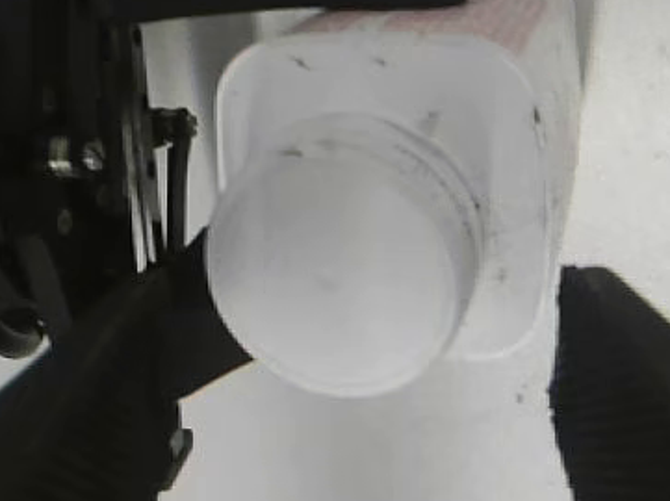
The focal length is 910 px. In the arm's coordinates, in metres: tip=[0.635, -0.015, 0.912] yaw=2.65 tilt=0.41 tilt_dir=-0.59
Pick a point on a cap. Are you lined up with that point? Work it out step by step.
Cap: pixel (335, 275)
Spot straight below the gripper: (364, 336)
Offset right in the picture ≈ -0.005 m
Offset up in the picture ≈ 0.009 m
Picture right, in the arm's axes = (cos(yaw), sin(yaw)) = (cos(2.65), sin(2.65)) = (-0.882, 0.472)
Picture up, in the arm's axes = (-sin(yaw), cos(yaw)) = (-0.472, -0.882)
Move = offset right * picture right + offset up * picture up = -0.005 * (-0.882, 0.472) + 0.009 * (-0.472, -0.882) = (0.000, -0.010) m
New position = tip + move = (0.635, -0.015) + (0.000, -0.010) = (0.635, -0.025) m
Distance to move = sqrt(0.000^2 + (-0.010)^2) = 0.010 m
Lined up (within 0.02 m)? 0.010 < 0.02, so yes
